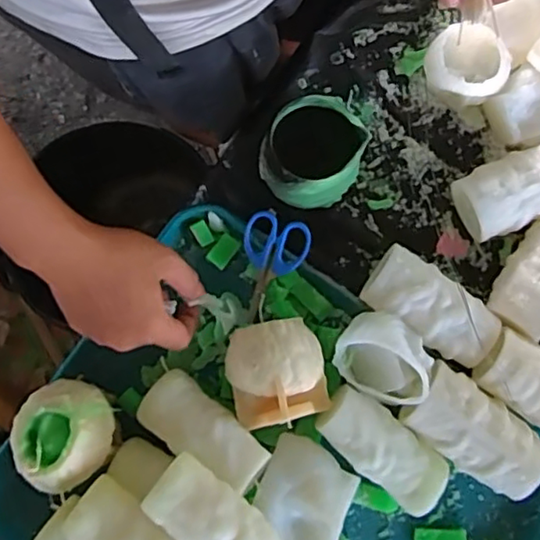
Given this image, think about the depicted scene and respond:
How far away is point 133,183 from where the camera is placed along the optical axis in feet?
3.952

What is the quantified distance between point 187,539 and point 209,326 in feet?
0.592

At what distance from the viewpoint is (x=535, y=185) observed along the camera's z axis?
1.766 feet

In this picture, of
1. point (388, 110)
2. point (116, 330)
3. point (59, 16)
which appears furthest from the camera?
point (388, 110)

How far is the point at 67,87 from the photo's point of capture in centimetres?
130.6

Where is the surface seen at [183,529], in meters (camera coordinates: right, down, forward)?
(-0.061, 0.185, 0.478)

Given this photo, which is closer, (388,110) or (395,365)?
(395,365)

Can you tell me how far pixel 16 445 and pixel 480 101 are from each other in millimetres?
507

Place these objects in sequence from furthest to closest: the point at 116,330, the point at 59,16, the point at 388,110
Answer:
1. the point at 388,110
2. the point at 116,330
3. the point at 59,16

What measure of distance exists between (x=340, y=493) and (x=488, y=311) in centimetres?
20.2

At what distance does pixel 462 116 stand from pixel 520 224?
0.124m

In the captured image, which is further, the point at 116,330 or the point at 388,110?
the point at 388,110

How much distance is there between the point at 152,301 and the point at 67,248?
8.0 cm

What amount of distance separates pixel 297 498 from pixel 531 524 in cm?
22.1

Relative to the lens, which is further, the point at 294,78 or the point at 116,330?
the point at 294,78

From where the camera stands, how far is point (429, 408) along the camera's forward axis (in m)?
0.533

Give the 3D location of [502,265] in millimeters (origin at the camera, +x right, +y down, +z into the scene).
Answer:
(228, -7, 584)

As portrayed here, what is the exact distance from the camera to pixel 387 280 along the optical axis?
0.549 metres

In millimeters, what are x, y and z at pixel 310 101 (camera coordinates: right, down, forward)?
(36, -147, 506)

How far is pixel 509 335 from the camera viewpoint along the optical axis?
0.537 m

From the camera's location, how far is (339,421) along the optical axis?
1.743ft

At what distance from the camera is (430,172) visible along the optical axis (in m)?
0.593

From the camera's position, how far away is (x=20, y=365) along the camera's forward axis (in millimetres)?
1207
